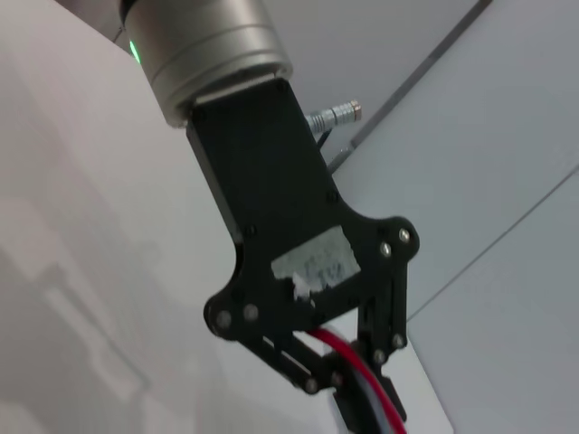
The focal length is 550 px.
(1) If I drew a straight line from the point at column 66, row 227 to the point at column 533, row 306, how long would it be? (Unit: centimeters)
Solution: 40.5 centimeters
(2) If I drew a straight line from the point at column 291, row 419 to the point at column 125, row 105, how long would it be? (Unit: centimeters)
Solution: 26.9 centimeters
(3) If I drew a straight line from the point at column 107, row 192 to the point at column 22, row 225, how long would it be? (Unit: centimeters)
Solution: 7.0 centimeters
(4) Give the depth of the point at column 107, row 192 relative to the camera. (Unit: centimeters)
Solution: 33.8 centimeters
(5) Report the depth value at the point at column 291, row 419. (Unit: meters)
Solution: 0.324 meters
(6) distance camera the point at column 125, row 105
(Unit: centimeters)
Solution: 43.3 centimeters
